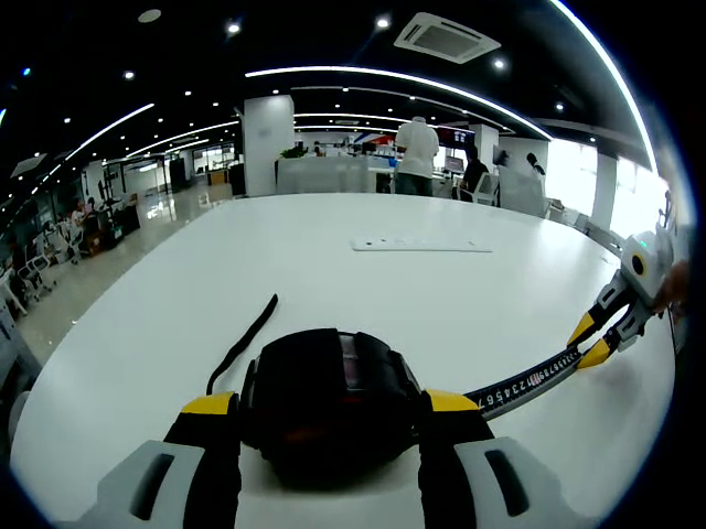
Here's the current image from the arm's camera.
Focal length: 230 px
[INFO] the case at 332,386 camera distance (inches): 2.9
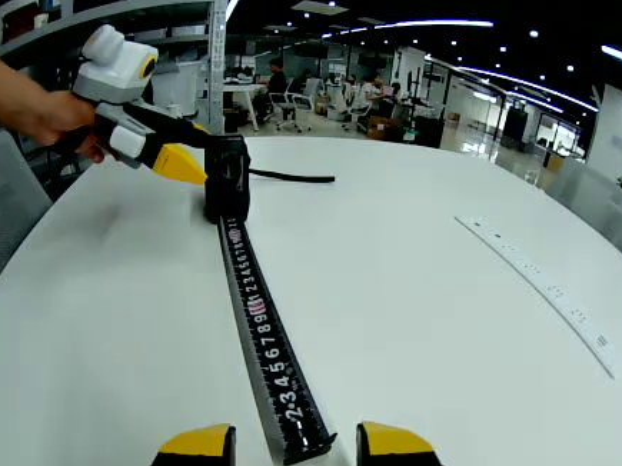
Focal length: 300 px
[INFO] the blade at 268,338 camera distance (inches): 6.5
